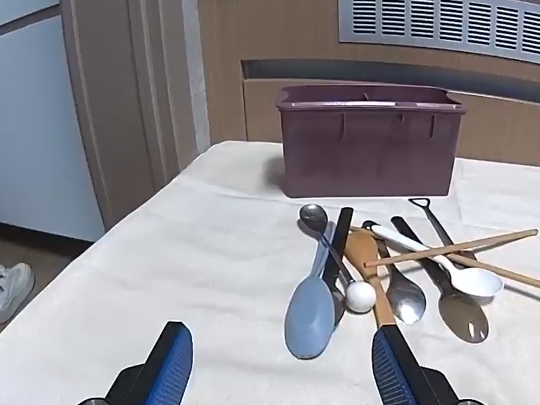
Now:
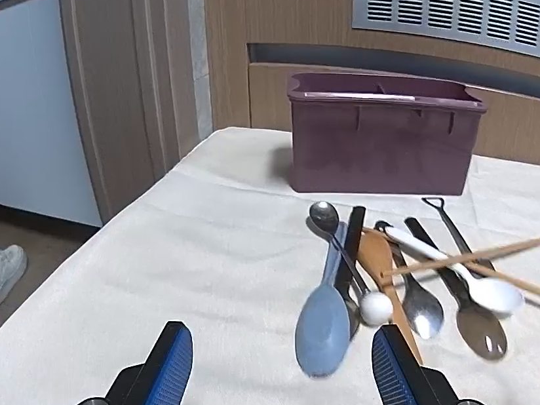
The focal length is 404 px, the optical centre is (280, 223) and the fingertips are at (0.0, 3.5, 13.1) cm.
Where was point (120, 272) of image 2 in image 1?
[121, 275]
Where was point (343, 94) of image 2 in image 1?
[327, 102]
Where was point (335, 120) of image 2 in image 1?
[323, 129]
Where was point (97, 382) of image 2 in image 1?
[98, 384]
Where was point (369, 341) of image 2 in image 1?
[364, 337]
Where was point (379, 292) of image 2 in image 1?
[363, 282]
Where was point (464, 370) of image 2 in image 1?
[444, 351]
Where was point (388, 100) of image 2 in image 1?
[370, 106]
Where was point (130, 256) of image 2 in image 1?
[130, 259]
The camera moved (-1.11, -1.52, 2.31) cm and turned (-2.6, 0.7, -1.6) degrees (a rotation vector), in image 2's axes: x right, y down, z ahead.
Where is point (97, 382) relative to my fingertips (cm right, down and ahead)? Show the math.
Match in image 1: (98, 384)
Lens distortion: too large to triangulate
Estimated depth ≈ 20.9 cm
Right of the camera ≈ -10.8 cm
Down from the camera ≈ 9.4 cm
Offset = (right, down, depth) - fingertips = (-10.8, 9.4, 20.9) - (0.0, 3.5, 13.1) = (-10.8, 5.9, 7.8) cm
Would closing now pinch that exact spot? no
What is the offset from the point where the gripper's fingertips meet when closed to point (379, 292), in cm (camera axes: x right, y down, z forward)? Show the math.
Match in image 1: (363, 282)
Lens distortion: small
Without the rotation = (363, 282) rotated by (2.6, -0.7, 1.6) degrees = (356, 265)
Disparity in y = 265 - 292 = -27 px
Pixels from centre = 265 - 223 = 42 px
Depth = (focal length × move down - pixels from centre × move ahead) / disparity = (404 × (-1.52) - 42 × 2.31) / (-27) = (-614.08 - 97.02) / (-27) = -711.1 / (-27) = 26.3 cm
Right of the camera ≈ 6.7 cm
Down from the camera ≈ 4.6 cm
Offset = (right, down, depth) - fingertips = (6.7, 4.6, 26.3) - (0.0, 3.5, 13.1) = (6.7, 1.1, 13.2) cm
Would closing now pinch that exact spot? no
